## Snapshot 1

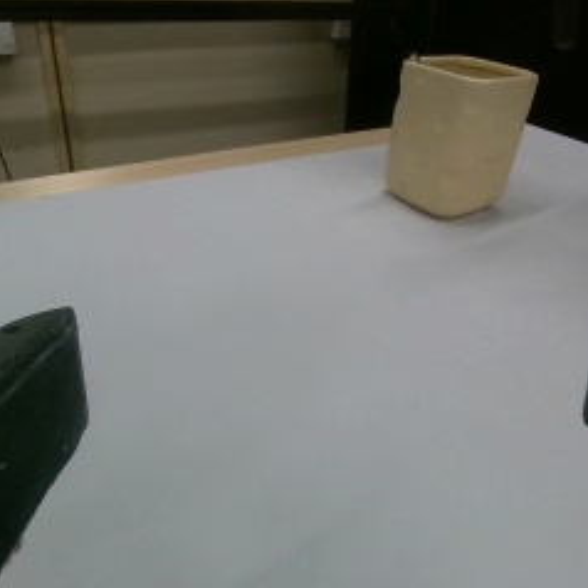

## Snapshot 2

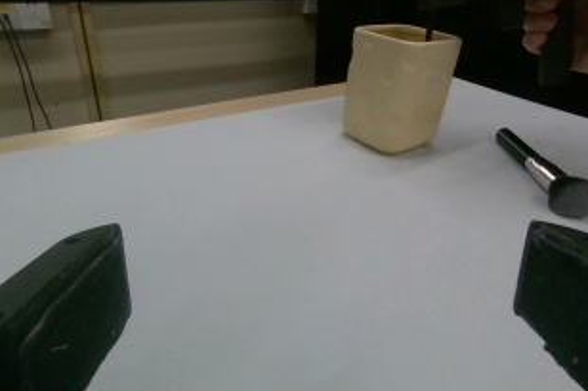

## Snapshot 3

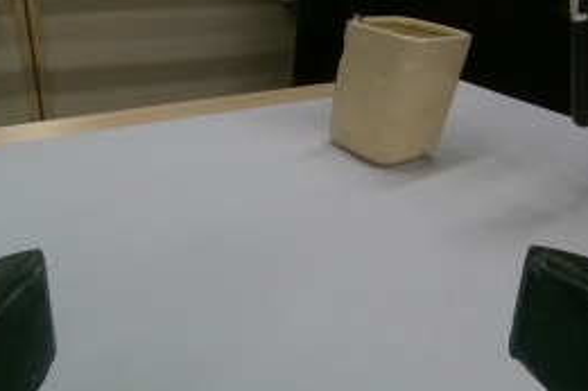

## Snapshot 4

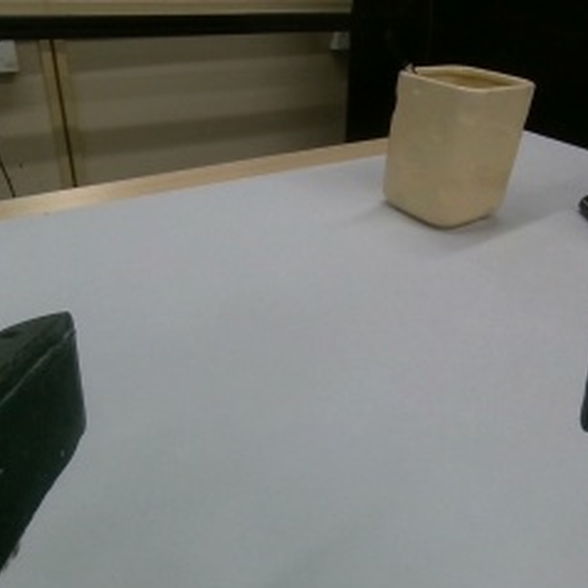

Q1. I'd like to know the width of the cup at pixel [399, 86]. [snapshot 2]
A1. around 9.6 cm

